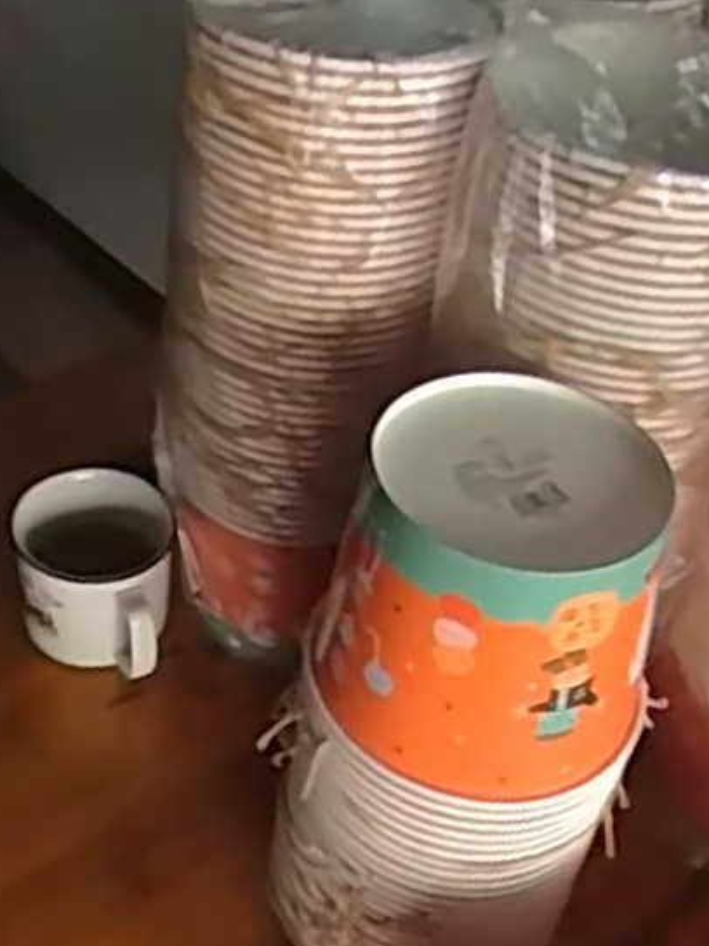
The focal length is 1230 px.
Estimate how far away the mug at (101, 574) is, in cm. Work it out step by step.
Endpoints: (91, 466), (91, 670)
Physical size ≈ 13.9 cm
Size in pixels = 670 - 466 = 204 px
Depth = focal length × physical size / size in pixels = 1230 × 13.9 / 204 = 83.8 cm
